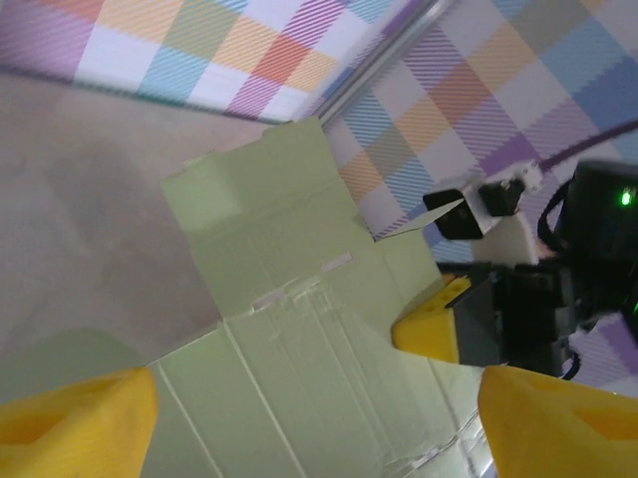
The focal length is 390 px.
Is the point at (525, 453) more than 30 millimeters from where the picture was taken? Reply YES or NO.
YES

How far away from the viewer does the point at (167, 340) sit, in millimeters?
398

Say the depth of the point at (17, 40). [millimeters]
439

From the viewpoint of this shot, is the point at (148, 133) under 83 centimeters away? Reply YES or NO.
YES

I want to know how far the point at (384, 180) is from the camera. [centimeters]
85.7

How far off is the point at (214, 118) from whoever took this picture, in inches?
26.6

